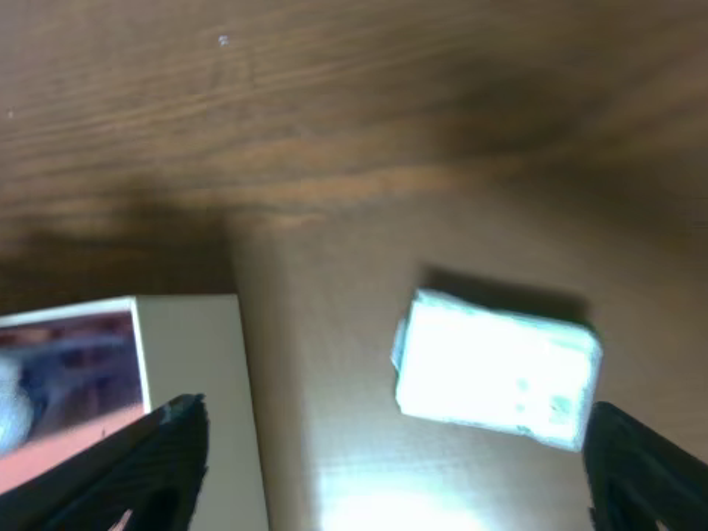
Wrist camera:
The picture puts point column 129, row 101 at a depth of 30.3 centimeters.
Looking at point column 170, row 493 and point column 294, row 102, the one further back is point column 294, row 102.
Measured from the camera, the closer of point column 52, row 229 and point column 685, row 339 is point column 685, row 339.
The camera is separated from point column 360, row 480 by 26.0 centimeters.
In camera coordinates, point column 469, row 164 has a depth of 25.8 centimeters.
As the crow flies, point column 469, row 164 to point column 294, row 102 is 10.8 centimeters.
